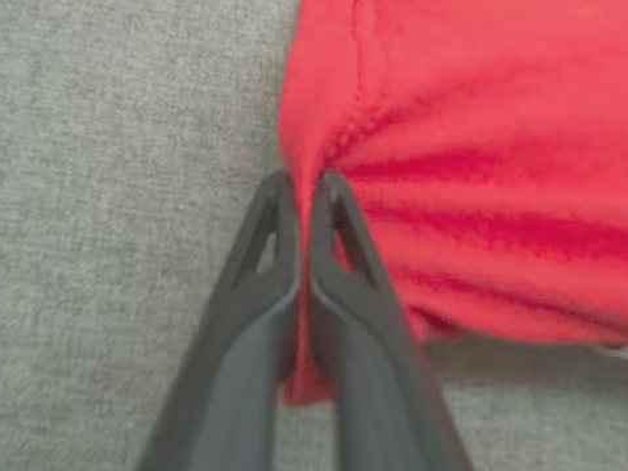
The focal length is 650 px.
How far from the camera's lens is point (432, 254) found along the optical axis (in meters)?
0.128

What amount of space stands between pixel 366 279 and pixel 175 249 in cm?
4.9

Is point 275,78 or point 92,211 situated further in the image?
point 275,78

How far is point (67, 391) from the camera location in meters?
0.111

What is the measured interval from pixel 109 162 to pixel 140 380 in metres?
0.042

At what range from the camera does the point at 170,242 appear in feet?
0.403

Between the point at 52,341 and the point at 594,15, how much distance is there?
0.159 meters

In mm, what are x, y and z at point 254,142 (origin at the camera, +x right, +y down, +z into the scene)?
(-12, -20, 134)

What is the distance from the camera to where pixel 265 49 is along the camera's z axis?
0.143 metres

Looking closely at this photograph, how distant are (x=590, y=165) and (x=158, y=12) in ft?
0.343

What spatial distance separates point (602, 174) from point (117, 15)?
0.115 m

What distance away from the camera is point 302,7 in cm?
14.8

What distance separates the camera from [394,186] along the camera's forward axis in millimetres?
132

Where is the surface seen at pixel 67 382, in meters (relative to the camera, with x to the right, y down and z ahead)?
(-0.042, 0.025, 0.111)

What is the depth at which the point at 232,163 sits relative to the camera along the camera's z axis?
13.1 cm

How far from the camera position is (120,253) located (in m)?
0.120

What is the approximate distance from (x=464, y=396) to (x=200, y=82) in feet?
0.275

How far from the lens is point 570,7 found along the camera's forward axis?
17.3 cm

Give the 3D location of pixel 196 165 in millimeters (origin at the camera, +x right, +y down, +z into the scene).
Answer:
(-24, -15, 129)
